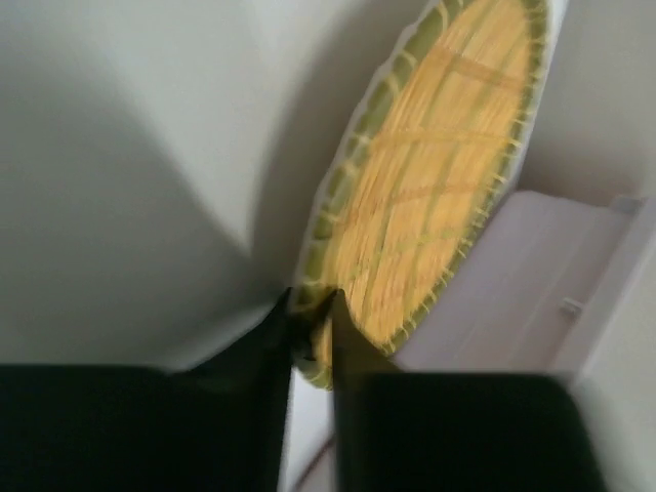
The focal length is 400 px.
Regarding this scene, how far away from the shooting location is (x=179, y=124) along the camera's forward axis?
85 mm

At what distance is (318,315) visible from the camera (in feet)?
0.43

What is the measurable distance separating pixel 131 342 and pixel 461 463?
0.309 feet

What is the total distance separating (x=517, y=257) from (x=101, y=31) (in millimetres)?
315

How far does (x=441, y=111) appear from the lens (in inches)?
6.56

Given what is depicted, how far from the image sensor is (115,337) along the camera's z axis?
0.10 meters

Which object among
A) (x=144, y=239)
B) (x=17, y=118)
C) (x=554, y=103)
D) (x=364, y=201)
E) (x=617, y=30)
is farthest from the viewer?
(x=554, y=103)

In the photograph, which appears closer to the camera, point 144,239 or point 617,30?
point 144,239

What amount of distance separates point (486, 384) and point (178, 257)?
0.09 meters

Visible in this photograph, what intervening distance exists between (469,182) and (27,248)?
214mm

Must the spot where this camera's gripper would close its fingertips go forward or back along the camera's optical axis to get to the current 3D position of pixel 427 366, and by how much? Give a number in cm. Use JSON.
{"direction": "forward", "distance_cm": 14.1}

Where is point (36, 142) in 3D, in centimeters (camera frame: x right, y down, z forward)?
(-4.9, -1.8, 6.7)

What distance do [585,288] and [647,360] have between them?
5.6 centimetres

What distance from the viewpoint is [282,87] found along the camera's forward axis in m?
0.10

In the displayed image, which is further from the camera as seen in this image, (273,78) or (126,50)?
(273,78)

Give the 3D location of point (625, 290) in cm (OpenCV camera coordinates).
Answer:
(18.9, 2.6, 25.2)

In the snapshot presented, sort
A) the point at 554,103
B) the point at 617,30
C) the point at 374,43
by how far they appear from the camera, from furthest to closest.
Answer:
the point at 554,103
the point at 617,30
the point at 374,43

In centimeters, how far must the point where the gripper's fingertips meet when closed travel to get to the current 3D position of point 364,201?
4.0

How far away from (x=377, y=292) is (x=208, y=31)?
14.2 centimetres

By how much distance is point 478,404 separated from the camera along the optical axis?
3.2 centimetres

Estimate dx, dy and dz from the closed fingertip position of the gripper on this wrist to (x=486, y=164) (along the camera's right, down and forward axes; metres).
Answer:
(0.100, -0.067, 0.088)

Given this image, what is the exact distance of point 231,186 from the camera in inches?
4.12

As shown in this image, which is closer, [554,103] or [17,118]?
[17,118]

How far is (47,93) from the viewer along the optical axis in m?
0.07

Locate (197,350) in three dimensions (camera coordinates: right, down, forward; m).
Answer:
(-0.040, 0.031, 0.124)

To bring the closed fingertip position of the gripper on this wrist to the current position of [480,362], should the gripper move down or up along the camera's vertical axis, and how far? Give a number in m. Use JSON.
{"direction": "down", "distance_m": 0.062}

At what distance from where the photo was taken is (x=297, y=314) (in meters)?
0.12
